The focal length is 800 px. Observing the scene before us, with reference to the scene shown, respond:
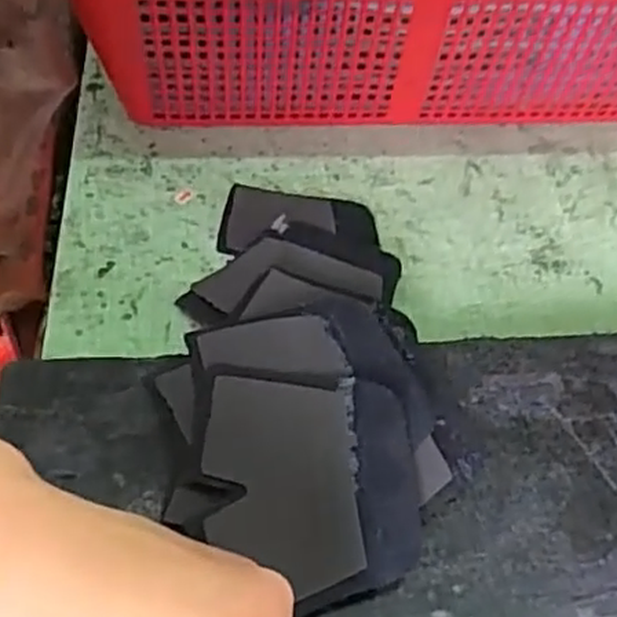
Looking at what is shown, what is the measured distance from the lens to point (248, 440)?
0.964 ft

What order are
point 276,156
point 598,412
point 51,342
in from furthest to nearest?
point 276,156, point 51,342, point 598,412

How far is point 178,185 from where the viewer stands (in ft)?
1.427

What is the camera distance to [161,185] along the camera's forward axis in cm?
43.4

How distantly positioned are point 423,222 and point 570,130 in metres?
0.132

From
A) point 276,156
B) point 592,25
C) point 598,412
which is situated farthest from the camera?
point 276,156

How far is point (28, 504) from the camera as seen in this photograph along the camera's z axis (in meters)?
0.212

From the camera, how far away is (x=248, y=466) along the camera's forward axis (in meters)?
0.288

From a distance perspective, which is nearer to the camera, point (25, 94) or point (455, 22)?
point (455, 22)

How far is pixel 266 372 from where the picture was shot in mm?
311

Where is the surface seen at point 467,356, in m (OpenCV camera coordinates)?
(0.070, 0.021, 0.346)

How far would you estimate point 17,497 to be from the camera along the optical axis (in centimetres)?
21.2

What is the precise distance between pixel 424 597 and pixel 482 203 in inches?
9.25

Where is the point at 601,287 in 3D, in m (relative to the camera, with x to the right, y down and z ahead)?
(0.152, -0.011, 0.409)

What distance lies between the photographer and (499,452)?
31.8cm

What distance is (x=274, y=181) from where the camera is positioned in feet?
1.448

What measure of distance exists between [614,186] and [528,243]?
0.258 feet

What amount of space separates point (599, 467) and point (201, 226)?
22.6 centimetres

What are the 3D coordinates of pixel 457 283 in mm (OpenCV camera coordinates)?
(76, -13, 403)

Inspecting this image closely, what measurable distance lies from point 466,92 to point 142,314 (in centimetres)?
22.2

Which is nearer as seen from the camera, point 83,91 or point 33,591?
point 33,591

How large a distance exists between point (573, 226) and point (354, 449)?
0.216m
